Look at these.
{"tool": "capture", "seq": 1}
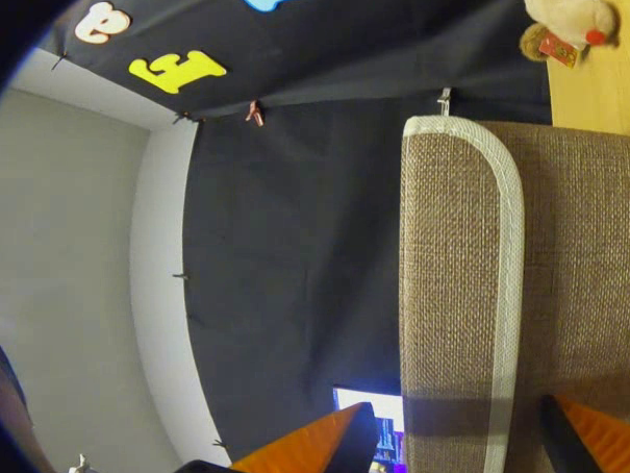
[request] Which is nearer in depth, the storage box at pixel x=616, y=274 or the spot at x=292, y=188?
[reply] storage box at pixel x=616, y=274
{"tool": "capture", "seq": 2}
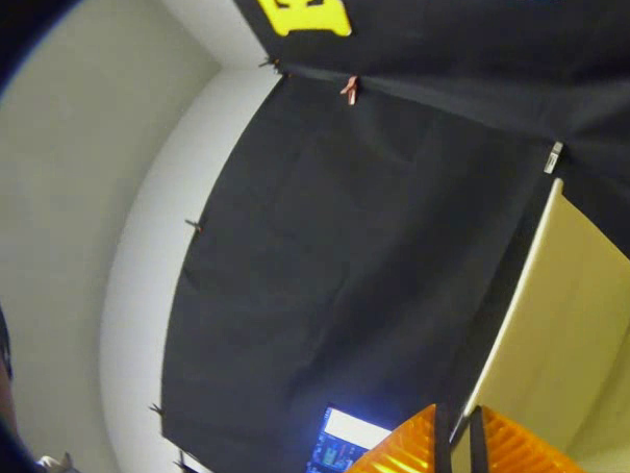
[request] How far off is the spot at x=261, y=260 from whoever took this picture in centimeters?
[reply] 118.8
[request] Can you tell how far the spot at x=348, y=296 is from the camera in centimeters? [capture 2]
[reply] 96.3
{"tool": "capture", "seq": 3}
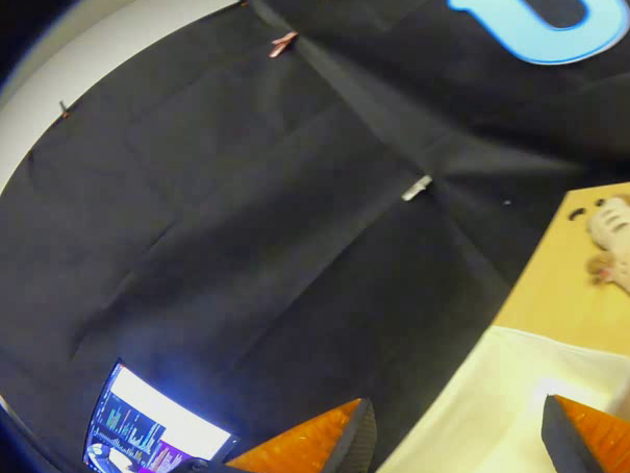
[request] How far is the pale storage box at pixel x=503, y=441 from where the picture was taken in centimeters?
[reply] 33.7
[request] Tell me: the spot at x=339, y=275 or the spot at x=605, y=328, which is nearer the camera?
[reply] spot at x=605, y=328
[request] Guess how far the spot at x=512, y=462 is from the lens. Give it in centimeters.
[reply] 29.6
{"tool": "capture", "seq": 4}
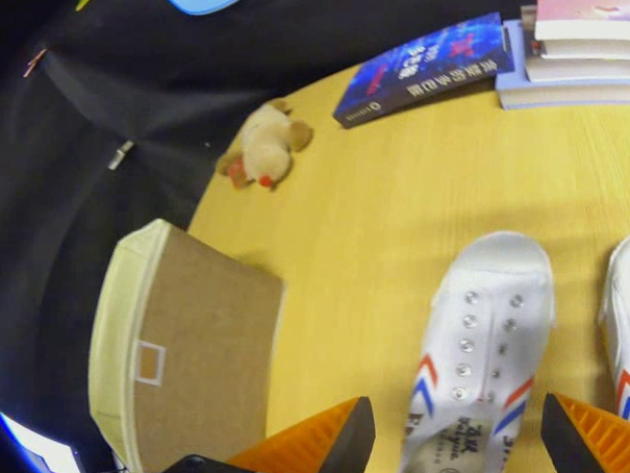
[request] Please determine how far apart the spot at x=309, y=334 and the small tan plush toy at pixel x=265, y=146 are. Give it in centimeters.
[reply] 35.8
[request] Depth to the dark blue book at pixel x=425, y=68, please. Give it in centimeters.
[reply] 37.3
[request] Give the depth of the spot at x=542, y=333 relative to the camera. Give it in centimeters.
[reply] 17.1
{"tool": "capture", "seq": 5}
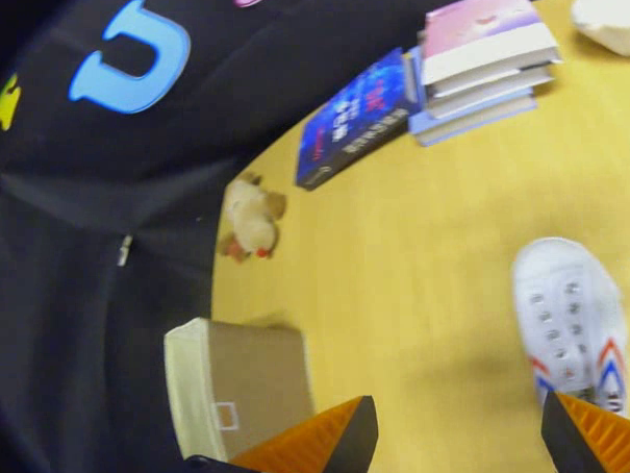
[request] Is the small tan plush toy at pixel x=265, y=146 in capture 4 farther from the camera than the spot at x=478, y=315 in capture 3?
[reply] No.
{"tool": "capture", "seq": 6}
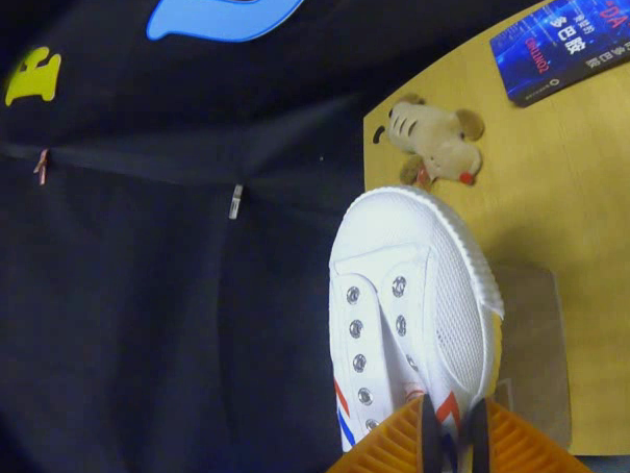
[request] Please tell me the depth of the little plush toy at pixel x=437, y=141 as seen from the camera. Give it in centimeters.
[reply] 48.7
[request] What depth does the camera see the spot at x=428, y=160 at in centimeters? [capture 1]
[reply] 12.1
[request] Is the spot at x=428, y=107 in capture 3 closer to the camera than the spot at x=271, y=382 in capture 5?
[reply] No.
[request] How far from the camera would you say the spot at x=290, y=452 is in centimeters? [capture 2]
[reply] 95.1
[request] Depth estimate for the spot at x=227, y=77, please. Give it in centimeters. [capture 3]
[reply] 105.5
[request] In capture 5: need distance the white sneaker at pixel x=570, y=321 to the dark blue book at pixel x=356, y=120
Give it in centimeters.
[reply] 41.9
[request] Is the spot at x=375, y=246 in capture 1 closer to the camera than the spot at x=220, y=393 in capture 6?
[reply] No.
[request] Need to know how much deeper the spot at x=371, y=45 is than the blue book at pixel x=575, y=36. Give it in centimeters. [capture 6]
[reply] 37.5
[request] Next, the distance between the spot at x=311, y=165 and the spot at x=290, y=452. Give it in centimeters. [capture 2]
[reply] 112.9
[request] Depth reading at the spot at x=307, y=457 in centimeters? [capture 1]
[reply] 9.6
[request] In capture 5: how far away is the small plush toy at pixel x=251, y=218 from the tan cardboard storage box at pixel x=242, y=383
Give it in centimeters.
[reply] 36.6
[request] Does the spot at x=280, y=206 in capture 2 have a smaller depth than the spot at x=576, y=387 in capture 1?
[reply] No.
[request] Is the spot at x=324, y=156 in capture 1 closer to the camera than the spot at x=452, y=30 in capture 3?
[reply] No.
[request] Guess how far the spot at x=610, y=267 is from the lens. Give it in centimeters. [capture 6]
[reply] 26.4
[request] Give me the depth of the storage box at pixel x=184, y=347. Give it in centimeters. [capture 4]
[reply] 29.2
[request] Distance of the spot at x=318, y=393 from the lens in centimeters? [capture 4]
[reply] 30.4
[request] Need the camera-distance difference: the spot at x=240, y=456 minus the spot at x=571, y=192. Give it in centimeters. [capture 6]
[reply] 41.0
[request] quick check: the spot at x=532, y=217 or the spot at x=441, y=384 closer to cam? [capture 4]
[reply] spot at x=441, y=384
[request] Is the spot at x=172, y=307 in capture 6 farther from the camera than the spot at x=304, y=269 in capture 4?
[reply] Yes.
